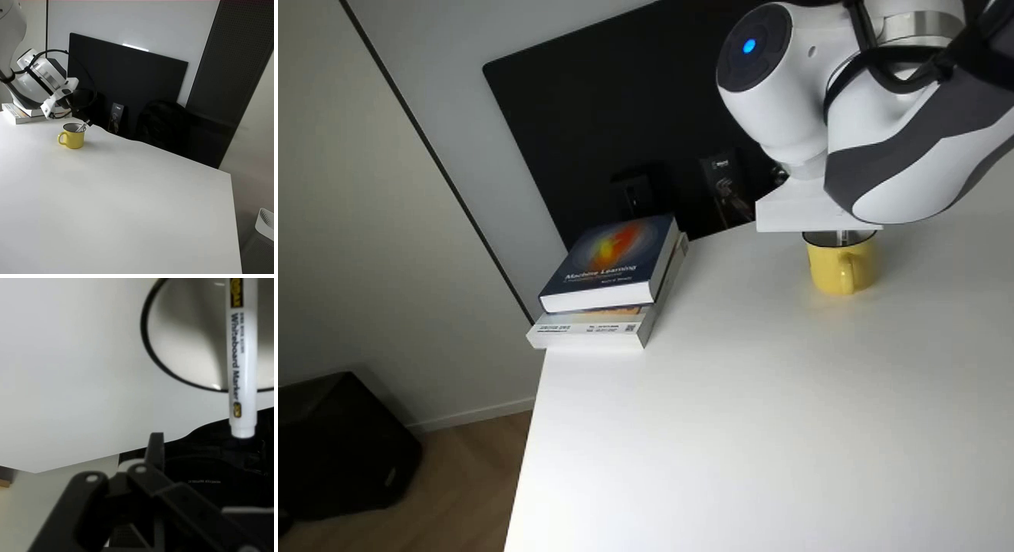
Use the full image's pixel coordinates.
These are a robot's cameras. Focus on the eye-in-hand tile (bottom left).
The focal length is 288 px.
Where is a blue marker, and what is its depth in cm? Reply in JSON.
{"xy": [243, 359], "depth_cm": 13.8}
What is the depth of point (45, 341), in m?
0.265
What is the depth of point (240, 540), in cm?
7.3
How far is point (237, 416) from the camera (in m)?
0.151
